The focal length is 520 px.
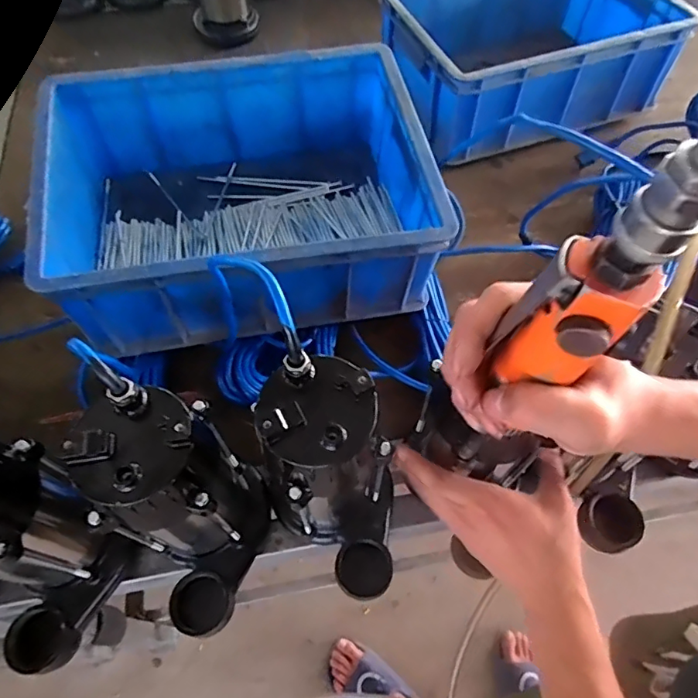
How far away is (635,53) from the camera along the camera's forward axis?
75.7 cm

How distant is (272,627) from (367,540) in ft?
2.89

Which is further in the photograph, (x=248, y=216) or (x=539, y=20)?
(x=539, y=20)

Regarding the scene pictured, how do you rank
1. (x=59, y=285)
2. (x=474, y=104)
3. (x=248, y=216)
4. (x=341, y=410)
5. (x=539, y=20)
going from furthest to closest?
1. (x=539, y=20)
2. (x=474, y=104)
3. (x=248, y=216)
4. (x=59, y=285)
5. (x=341, y=410)

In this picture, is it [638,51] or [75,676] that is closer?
[638,51]

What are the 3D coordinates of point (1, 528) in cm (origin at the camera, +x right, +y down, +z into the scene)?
(-24.5, 12.6, 37.0)

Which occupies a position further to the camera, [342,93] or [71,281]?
[342,93]

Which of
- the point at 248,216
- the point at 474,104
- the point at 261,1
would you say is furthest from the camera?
the point at 261,1

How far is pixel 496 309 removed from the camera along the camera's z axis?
251mm

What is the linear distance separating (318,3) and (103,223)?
763 mm

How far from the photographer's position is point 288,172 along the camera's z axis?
0.72 metres

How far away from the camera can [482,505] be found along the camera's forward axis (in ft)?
1.36

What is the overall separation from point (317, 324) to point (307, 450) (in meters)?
0.28

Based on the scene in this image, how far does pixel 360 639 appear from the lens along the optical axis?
3.887 ft

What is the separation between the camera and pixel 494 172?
82.5 centimetres

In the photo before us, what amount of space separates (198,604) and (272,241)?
0.41 m

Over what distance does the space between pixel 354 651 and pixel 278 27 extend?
4.378ft

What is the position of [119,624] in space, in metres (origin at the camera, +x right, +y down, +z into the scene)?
(-0.370, 0.444, 0.845)

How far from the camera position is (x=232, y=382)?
595 millimetres

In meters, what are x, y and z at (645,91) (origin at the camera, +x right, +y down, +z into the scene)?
(0.482, -0.418, 0.852)

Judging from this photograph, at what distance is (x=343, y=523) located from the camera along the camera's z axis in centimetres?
51.1

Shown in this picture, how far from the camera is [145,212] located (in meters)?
0.69

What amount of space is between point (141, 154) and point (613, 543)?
2.338ft
